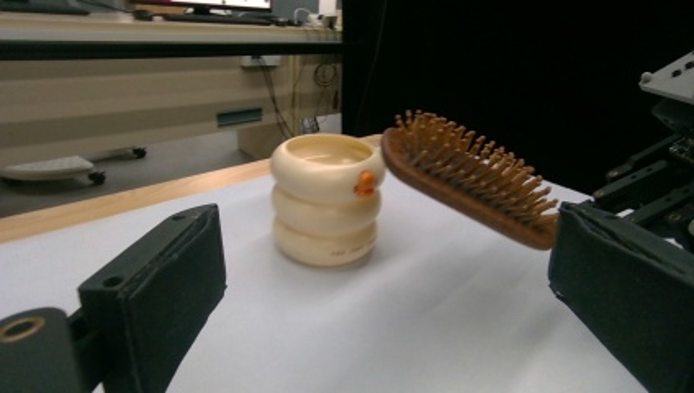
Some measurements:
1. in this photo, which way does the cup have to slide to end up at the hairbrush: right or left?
Right
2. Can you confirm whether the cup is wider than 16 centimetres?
No
